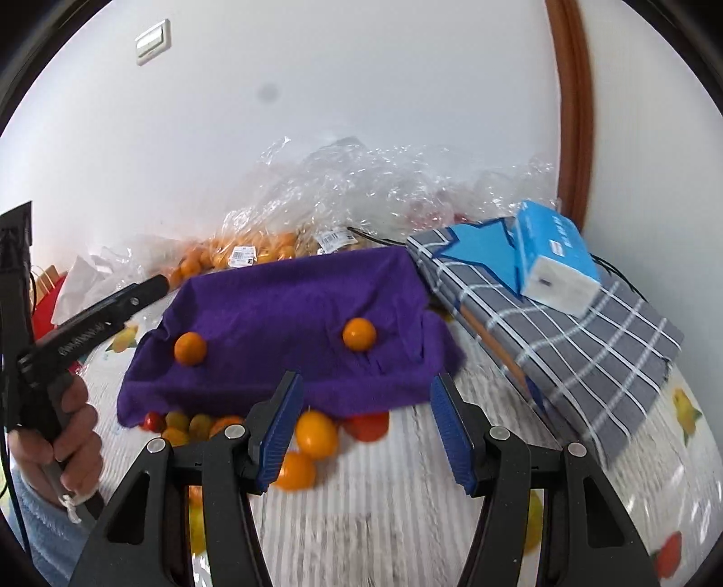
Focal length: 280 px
(1) Counting pixel rows from the top of the image, which of the small red fruit at (154, 422) or the smaller orange at (360, 333) has the higher row index?
A. the smaller orange B. the small red fruit
Solution: B
(2) Should the camera swing right or left to bring the small red fruit at (154, 422) toward the centre of the view?
A. left B. right
Solution: A
(3) Drawing a vertical divider line midway between the smaller orange at (360, 333) and the small red fruit at (154, 422), which side of it is the small red fruit at (154, 422) on, right or left?
A. left B. right
Solution: A
